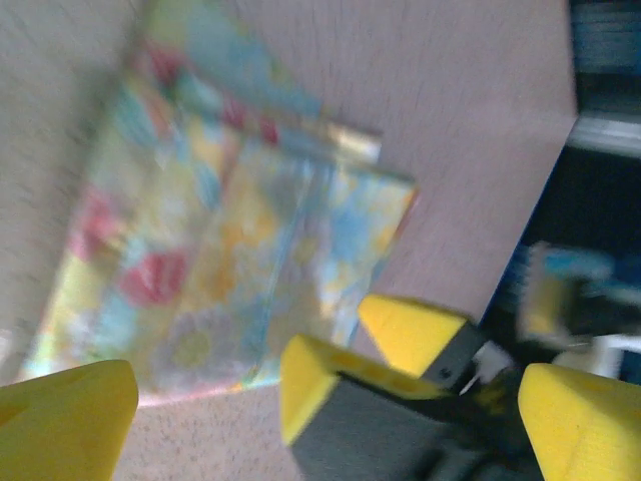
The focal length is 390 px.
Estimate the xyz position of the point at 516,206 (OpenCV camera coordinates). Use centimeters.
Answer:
(31.8, -5.4, 63.0)

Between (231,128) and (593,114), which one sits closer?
(231,128)

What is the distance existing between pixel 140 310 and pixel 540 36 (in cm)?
53.1

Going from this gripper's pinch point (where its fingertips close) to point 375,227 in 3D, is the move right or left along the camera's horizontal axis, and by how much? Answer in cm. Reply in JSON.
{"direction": "right", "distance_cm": 3.9}

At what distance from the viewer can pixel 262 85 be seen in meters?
0.214

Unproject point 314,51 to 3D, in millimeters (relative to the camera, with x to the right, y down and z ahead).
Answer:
(-3, -112, 232)

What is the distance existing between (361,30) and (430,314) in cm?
18.5

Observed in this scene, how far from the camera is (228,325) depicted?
0.226 m

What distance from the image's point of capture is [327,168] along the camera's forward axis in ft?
0.803

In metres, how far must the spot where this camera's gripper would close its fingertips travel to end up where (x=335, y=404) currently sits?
0.041

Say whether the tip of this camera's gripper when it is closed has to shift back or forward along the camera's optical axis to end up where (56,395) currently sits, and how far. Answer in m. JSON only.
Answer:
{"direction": "back", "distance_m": 0.021}

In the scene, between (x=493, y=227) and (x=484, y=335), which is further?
(x=493, y=227)

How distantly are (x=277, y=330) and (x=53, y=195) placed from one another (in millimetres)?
153

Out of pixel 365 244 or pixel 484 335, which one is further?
pixel 365 244

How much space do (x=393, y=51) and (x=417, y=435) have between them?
25.8 centimetres

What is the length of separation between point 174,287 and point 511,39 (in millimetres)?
425

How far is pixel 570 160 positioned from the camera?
743mm

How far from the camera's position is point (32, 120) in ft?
0.482

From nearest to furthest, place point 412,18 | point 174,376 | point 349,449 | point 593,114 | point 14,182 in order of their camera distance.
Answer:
point 349,449 < point 14,182 < point 174,376 < point 412,18 < point 593,114

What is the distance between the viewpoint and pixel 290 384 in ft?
0.489

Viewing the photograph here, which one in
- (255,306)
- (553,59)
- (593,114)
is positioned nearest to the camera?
(255,306)

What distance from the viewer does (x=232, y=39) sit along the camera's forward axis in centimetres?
19.3

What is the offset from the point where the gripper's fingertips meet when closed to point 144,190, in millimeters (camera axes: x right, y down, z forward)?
(-73, -54, 66)

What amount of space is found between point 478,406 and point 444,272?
38.3cm

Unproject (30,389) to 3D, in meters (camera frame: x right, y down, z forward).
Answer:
(-0.056, 0.029, 0.075)

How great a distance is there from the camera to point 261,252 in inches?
8.96

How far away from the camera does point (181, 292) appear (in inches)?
7.58
